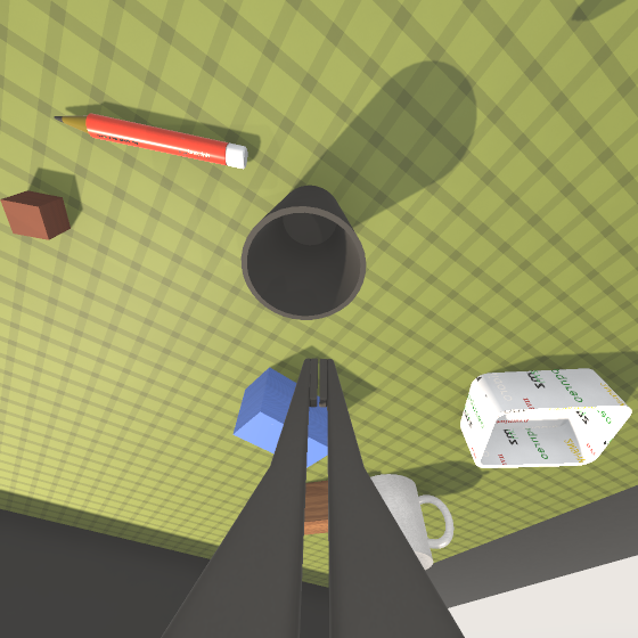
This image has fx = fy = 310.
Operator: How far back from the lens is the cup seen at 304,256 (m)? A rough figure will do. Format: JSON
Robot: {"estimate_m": 0.23}
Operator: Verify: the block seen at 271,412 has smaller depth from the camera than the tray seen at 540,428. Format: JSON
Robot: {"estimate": true}
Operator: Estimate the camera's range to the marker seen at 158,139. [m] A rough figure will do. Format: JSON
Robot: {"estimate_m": 0.20}
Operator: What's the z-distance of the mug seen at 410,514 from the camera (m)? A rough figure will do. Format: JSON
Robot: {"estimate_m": 0.41}
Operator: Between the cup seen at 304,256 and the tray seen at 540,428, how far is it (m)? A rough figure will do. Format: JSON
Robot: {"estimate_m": 0.36}
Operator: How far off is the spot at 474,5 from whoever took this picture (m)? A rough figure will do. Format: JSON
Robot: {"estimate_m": 0.17}
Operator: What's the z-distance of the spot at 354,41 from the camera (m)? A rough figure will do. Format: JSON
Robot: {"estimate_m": 0.18}
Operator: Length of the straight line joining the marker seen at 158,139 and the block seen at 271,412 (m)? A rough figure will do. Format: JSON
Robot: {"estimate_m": 0.23}
